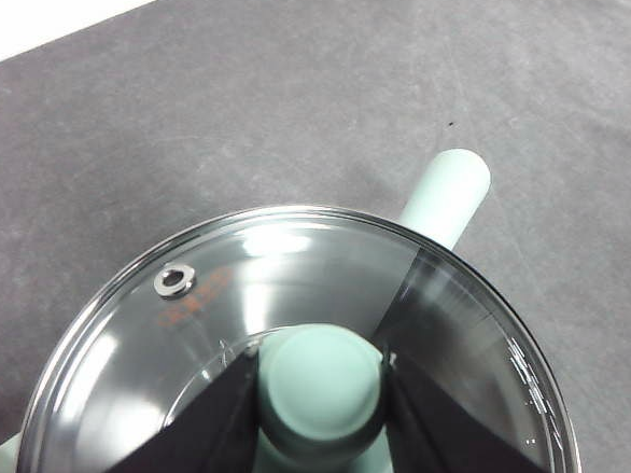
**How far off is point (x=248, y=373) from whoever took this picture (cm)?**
About 10.4 centimetres

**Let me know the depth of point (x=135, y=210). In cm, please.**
About 34.7 centimetres

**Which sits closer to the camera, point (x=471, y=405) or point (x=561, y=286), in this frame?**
Point (x=471, y=405)

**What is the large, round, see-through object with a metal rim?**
It is a glass lid.

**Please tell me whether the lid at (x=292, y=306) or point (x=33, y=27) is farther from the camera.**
Point (x=33, y=27)

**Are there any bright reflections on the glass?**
Yes, several bright white glare spots show on the glass.

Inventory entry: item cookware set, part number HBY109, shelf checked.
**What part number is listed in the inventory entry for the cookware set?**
The part number listed is HBY109.

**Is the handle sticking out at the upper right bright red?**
No, that handle is a pale mint green.

